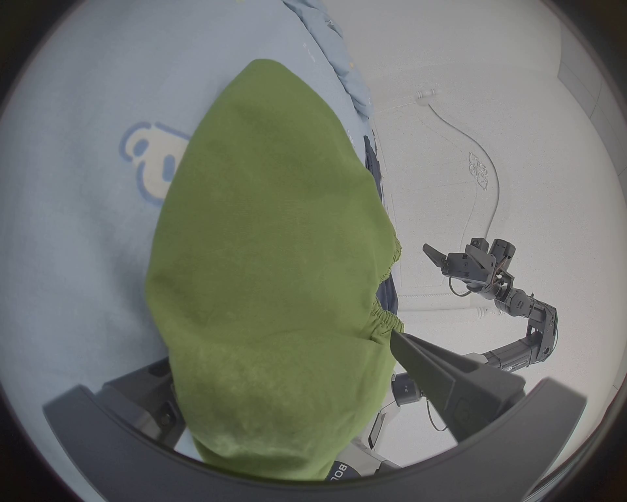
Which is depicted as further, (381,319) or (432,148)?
(432,148)

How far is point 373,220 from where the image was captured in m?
0.163

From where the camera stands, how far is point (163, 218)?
2.18 inches

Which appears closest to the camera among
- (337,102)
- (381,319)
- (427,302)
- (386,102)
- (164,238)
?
(164,238)

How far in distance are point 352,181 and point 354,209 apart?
0.080 ft

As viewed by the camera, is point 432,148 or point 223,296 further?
point 432,148

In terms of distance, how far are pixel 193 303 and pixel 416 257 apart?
2.913 ft

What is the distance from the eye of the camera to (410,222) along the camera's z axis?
0.787 m

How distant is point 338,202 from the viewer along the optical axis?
0.123m

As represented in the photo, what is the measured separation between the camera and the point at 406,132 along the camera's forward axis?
832mm

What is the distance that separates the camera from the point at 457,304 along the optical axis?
0.617 meters

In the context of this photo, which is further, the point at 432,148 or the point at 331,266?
the point at 432,148

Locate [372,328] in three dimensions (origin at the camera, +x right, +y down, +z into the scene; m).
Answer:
(0.070, 0.092, 0.183)

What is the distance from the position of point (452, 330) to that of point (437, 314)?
0.354 feet

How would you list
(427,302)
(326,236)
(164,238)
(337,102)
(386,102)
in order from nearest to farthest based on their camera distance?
(164,238) → (326,236) → (337,102) → (427,302) → (386,102)

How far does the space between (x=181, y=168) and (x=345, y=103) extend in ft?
1.934

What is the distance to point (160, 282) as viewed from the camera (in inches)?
2.13

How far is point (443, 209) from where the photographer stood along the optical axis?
2.302ft

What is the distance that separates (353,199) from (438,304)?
2.694 ft

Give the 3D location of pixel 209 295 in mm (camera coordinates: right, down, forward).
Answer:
(-47, 20, 69)

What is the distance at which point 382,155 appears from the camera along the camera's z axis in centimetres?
90.5

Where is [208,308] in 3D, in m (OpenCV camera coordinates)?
(-0.048, 0.026, 0.068)

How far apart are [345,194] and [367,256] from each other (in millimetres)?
65
